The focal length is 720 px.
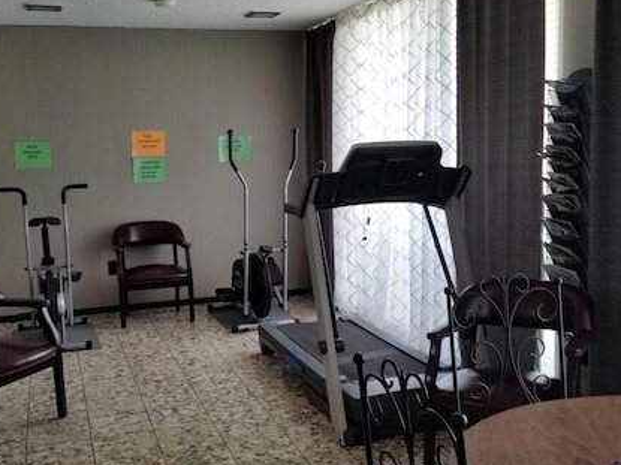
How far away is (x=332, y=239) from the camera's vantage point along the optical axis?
6.05 m

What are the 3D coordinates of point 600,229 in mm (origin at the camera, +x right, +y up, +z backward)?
(1209, 13, -3034)

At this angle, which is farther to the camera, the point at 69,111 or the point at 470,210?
the point at 69,111

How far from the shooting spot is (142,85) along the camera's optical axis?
6030 mm

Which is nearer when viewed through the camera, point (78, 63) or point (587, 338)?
point (587, 338)

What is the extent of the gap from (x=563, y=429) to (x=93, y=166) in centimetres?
498

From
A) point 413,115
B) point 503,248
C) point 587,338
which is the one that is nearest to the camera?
point 587,338

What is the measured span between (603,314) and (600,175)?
58 cm

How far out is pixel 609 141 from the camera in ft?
9.75

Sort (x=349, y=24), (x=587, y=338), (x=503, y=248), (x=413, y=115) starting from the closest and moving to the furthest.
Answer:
(x=587, y=338) < (x=503, y=248) < (x=413, y=115) < (x=349, y=24)

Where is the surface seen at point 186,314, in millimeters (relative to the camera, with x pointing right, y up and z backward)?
(-1047, -693, -6032)

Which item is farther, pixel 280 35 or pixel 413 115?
pixel 280 35

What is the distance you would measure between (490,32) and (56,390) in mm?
2948

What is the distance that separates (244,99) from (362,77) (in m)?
1.39

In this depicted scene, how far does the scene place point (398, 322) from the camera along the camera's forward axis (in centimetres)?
493

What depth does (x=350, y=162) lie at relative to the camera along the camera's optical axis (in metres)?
3.22

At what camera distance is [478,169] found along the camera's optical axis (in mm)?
3860

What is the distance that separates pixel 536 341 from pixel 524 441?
1.89 m

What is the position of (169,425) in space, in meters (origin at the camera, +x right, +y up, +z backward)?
(-0.72, -0.98, -3.65)

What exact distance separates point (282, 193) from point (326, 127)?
0.81 metres

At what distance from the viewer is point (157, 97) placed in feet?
20.0

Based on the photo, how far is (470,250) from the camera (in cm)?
396

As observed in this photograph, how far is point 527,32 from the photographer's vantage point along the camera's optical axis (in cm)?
341
